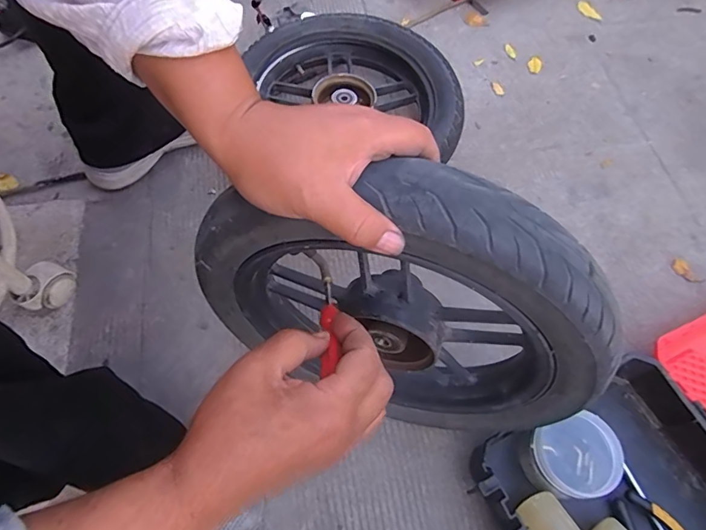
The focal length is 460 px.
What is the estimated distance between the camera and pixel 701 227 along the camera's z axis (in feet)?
2.276

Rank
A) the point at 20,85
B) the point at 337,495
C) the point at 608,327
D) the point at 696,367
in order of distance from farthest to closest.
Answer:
the point at 20,85, the point at 696,367, the point at 337,495, the point at 608,327

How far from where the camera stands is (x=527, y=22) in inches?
35.63

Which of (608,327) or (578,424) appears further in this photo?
(578,424)

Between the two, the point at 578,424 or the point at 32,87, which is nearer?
the point at 578,424

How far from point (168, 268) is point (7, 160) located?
0.342 meters

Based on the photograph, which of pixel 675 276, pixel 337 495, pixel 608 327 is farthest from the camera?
pixel 675 276

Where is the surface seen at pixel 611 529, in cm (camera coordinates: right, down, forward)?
(25.2, 25.7, 45.2)

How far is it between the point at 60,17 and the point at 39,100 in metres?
0.651

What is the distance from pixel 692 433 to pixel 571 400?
0.251 metres

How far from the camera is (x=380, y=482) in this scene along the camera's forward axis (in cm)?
50.9

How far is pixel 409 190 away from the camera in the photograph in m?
0.259

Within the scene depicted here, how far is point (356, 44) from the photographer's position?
0.743 meters

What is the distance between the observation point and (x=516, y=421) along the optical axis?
0.428 meters

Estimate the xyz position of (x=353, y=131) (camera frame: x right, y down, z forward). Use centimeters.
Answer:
(0.0, -7.3, 25.5)

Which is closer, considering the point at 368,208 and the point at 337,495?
the point at 368,208

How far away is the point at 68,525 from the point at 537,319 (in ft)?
0.904

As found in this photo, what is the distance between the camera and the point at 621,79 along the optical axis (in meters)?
0.838

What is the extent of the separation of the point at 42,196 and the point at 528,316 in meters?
0.691

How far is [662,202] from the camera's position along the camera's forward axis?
71.2 centimetres

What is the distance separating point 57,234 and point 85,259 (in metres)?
0.063

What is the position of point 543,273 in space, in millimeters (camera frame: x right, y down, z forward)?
(108, 5, 262)

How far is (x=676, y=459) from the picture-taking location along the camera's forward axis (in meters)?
0.529
